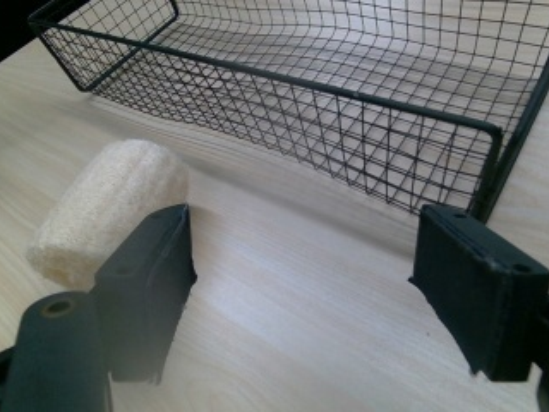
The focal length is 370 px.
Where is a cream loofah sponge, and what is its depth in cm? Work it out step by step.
Location: (129, 184)
Opposite edges: (44, 275), (168, 151)
Span in pixels = √((168 - 44)² + (275 - 151)²) = 175 px
Actual span ≈ 8.9 cm
Depth = focal length · actual span / span in pixels = 370 · 8.9 / 175 = 18.8 cm
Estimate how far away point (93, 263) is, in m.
0.169
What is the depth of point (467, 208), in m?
0.195
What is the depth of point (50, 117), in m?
0.365
